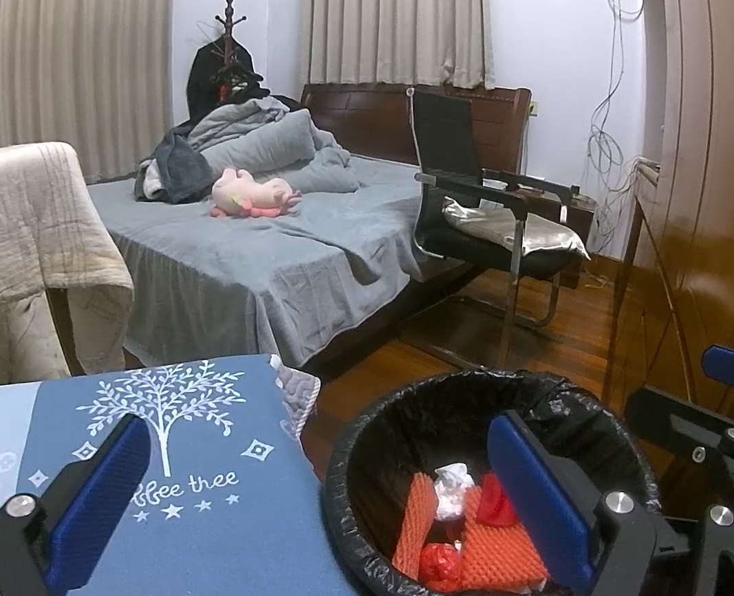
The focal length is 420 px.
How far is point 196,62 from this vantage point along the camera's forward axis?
2.577 metres

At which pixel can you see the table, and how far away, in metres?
(195, 569), 0.265 metres

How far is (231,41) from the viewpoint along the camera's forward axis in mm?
2628

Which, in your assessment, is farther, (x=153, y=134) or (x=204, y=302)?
(x=153, y=134)

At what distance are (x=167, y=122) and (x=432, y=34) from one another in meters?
1.923

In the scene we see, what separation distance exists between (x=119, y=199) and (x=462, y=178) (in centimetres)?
146.3

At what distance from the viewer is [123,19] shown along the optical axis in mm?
1970

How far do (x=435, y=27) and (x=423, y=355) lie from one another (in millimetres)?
2092

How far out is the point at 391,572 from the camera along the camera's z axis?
0.263 metres

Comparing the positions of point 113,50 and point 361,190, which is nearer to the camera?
point 361,190

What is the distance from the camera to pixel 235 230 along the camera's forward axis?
1.174 m

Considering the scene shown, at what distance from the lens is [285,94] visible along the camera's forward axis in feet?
10.240

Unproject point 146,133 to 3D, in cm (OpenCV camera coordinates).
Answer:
(-149.5, -114.9, 246.9)

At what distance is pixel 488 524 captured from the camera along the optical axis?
40.8 centimetres

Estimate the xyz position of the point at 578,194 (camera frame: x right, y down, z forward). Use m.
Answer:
(1.278, -0.606, 2.240)

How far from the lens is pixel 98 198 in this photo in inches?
64.19

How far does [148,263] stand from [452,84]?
84.15 inches

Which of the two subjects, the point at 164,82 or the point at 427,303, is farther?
the point at 164,82
